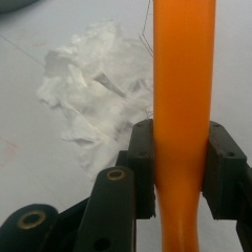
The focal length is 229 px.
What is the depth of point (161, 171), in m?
0.090
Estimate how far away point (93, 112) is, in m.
0.227
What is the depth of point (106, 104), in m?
0.226
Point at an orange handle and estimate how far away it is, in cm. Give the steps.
Position in the image: (182, 105)
Opposite edges: (153, 126), (208, 126)
Apparent size = 208 − 153 = 55 px
True size ≈ 2.1 cm
Depth = focal length × true size ÷ apparent size = 229 × 2.1 ÷ 55 = 8.7 cm
